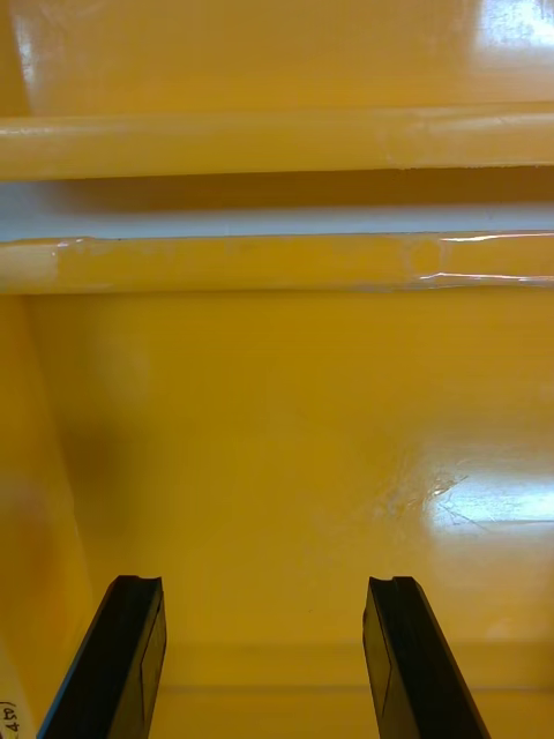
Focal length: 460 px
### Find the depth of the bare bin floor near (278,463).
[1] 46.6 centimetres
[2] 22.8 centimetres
2

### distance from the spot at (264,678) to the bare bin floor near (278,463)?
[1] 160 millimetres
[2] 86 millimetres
1

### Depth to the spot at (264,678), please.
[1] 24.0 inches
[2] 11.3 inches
2

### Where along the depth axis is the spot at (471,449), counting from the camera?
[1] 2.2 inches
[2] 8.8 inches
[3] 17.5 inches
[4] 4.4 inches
2

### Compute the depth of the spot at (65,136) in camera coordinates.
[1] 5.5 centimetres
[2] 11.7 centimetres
2

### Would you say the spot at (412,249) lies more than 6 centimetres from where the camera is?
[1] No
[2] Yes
2

